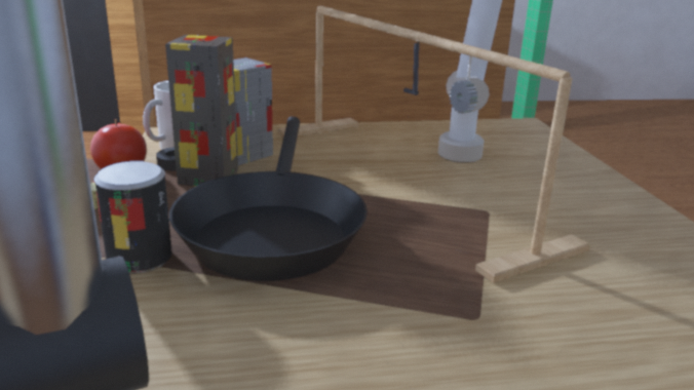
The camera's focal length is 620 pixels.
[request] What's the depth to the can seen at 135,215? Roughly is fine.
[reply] 66 cm
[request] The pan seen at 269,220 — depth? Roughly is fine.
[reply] 82 cm
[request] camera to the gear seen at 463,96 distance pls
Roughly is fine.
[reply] 78 cm
